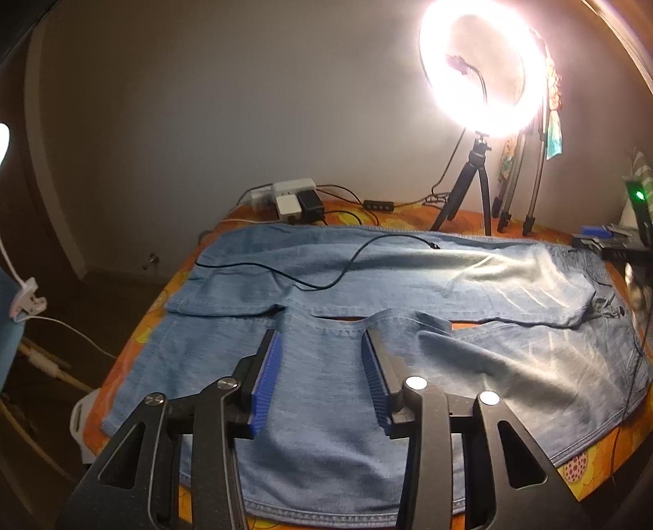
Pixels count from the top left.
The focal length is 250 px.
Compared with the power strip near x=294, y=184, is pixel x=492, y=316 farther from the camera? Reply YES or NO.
NO

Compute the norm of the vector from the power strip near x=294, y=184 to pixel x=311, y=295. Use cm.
26.9 cm

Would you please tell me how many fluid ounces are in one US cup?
There are 8 US fluid ounces in one US cup.

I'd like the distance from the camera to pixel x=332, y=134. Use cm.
47.2 cm

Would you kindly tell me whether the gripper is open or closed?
Open

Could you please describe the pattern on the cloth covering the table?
Colourful floral print

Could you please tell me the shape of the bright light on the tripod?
The bright light is shaped like a ring.

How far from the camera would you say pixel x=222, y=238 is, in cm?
42.3 cm

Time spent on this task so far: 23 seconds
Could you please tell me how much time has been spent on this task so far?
So far, 23 seconds have been spent on this task.

